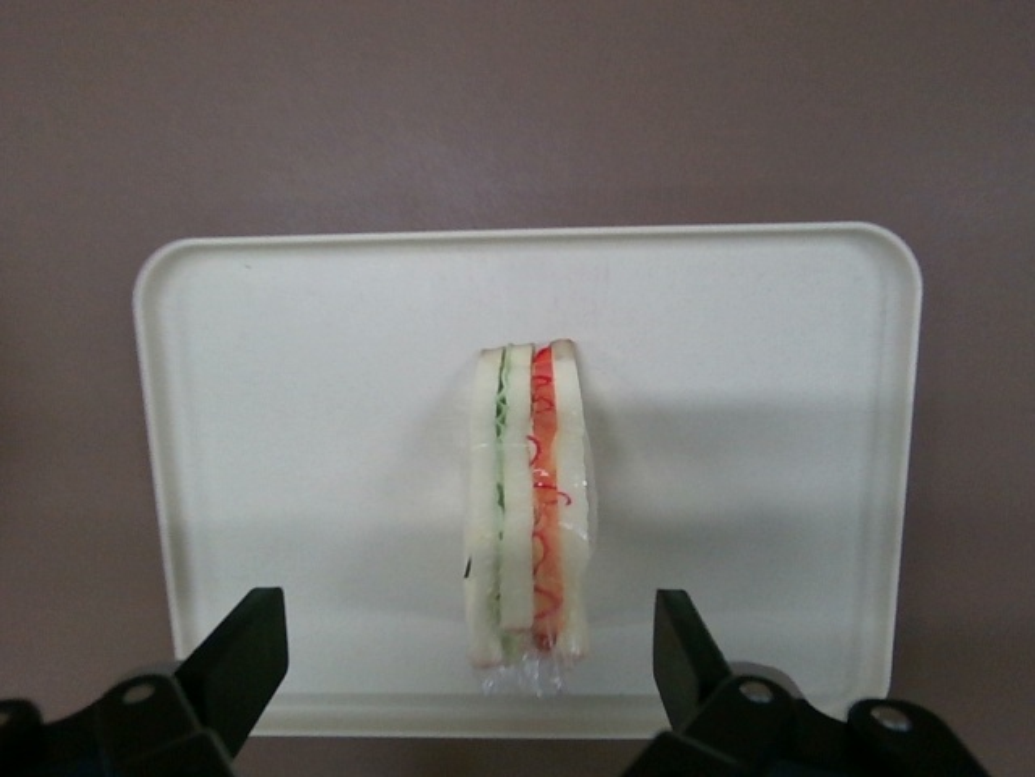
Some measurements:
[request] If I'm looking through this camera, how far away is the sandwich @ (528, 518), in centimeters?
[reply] 24.5 cm
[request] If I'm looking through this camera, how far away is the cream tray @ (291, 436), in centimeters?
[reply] 32.4 cm
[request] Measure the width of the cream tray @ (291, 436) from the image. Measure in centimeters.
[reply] 27.0 cm
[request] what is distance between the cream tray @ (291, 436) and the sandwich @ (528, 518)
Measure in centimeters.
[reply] 14.7 cm
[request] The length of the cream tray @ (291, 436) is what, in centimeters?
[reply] 38.4 cm
